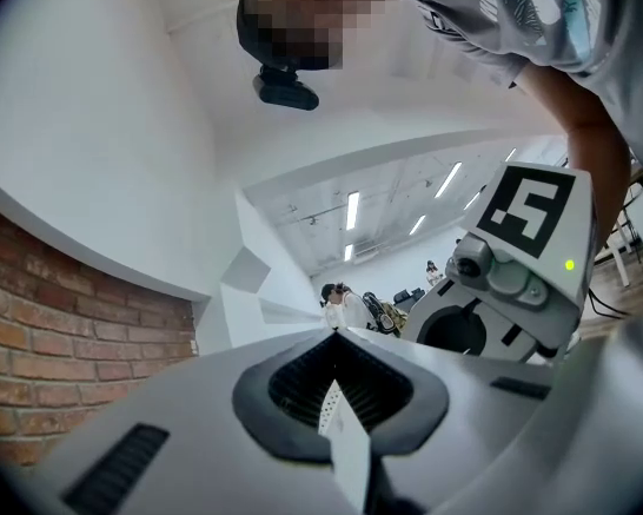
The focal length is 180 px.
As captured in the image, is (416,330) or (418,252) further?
(418,252)

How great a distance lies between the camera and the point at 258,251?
42.19 inches

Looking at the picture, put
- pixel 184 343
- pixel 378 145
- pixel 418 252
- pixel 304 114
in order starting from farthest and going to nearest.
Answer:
1. pixel 418 252
2. pixel 304 114
3. pixel 378 145
4. pixel 184 343

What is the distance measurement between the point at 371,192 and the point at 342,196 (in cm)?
63.8

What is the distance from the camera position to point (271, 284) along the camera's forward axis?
1728 millimetres

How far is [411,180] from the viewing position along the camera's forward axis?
10.721 ft

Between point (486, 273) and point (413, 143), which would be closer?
point (486, 273)

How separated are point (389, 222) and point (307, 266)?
261.7 centimetres

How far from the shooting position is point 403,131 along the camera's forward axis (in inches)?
49.19

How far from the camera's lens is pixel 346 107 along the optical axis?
1.426 m

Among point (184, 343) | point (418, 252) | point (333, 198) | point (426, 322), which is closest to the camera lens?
point (426, 322)

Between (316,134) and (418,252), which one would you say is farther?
(418,252)

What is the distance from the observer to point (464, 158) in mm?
2951

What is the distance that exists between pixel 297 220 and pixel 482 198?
331.7 cm

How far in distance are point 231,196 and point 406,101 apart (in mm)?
2084

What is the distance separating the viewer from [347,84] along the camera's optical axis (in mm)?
1563

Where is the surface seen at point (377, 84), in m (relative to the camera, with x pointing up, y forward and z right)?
(2.178, 1.587, 0.668)

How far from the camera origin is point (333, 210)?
3391 mm

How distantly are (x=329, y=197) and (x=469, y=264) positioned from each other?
314.9cm

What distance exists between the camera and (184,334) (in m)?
0.669

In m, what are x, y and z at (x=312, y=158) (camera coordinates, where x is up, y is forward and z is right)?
(0.729, 1.200, -0.074)

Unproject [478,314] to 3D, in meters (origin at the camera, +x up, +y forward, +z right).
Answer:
(-0.041, 0.095, 0.107)

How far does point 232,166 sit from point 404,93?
2.139 metres
